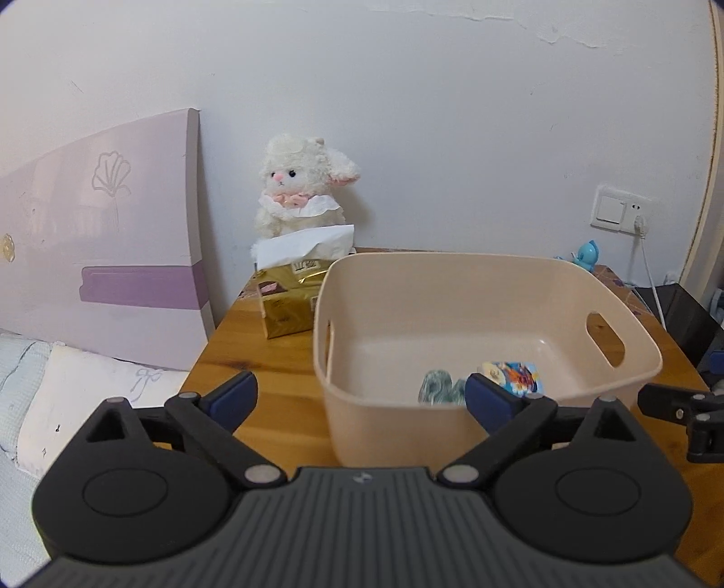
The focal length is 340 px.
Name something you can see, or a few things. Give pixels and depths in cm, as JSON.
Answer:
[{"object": "green checked scrunchie", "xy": [437, 389], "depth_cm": 29.4}, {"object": "purple headboard", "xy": [99, 235], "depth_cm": 55.2}, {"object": "white plush lamb", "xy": [301, 186], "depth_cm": 47.8}, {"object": "gold tissue box", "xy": [288, 299], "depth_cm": 39.2}, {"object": "beige plastic bin", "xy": [453, 267], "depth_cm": 35.6}]

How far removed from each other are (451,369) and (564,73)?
55.6 cm

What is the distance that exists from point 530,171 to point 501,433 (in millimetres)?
600

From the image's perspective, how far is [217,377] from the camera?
1.155ft

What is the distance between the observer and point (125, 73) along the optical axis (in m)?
0.45

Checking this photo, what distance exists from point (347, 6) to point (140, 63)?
1.389 feet

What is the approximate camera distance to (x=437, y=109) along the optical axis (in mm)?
501

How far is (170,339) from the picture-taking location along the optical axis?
0.64 meters

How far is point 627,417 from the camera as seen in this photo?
71mm

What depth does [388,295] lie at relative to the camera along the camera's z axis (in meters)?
0.37

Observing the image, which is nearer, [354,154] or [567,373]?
[567,373]

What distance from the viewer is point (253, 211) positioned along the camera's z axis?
24.16 inches

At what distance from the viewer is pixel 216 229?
2.084 ft

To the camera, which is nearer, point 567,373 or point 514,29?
point 567,373

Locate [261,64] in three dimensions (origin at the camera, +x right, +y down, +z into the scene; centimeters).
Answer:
(-17.9, -40.1, 46.8)

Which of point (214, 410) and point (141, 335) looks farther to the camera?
point (141, 335)

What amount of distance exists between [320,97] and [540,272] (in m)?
0.44

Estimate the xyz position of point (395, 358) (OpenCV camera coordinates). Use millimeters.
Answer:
(36, 73, 384)
